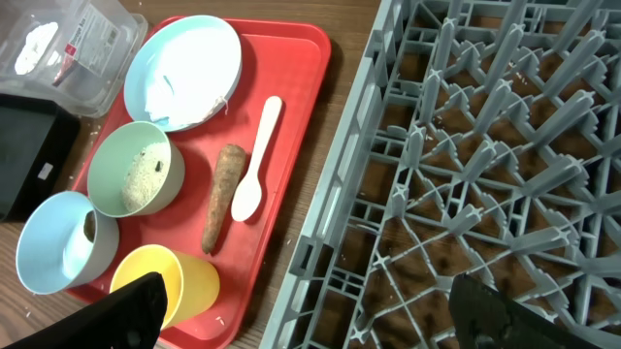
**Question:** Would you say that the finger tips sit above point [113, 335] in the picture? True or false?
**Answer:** true

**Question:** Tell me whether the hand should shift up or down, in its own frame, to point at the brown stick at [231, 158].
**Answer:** down

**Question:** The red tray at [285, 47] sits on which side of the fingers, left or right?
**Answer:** left

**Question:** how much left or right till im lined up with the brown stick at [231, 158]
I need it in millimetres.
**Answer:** left: 87

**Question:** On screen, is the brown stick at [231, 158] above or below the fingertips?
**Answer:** above

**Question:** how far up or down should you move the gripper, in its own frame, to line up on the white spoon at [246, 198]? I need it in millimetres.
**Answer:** down: 101

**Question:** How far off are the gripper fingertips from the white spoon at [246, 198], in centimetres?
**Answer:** 26.9

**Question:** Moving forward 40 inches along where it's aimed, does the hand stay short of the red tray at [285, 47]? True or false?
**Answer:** false

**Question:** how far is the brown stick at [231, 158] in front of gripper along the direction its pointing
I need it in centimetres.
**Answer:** 25.8

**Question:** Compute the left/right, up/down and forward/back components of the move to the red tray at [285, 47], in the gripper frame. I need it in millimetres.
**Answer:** left: 31, then up: 50, then forward: 377

